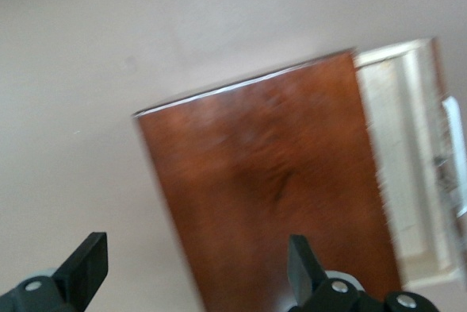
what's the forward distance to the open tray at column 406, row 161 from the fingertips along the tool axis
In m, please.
0.282 m.

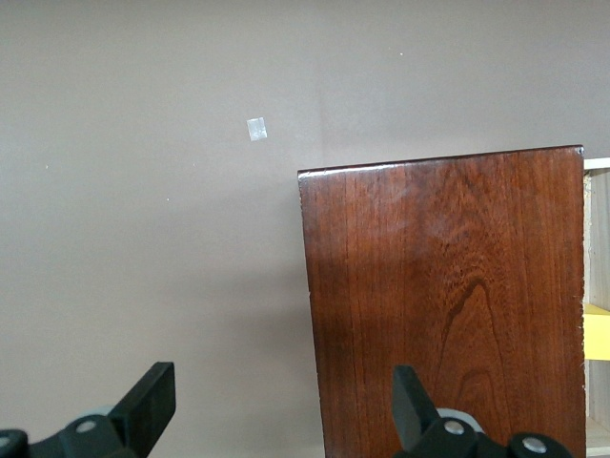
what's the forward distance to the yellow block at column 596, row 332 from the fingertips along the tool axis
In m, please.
0.216 m.

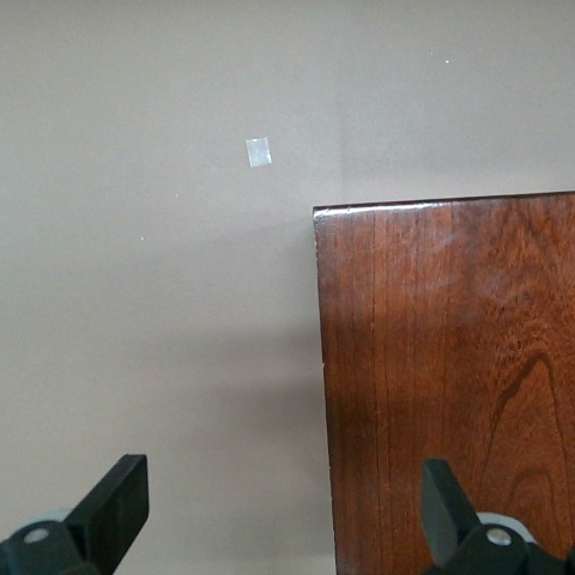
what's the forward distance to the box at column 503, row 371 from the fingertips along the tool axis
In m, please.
0.171 m.

